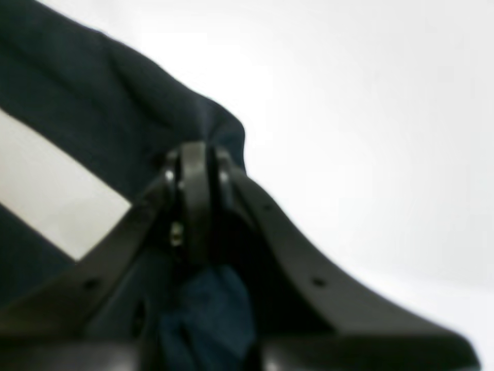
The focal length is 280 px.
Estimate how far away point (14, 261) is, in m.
0.153
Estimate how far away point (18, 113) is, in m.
0.170
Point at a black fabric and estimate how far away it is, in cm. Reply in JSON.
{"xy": [80, 86], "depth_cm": 17.3}
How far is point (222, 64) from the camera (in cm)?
20.2
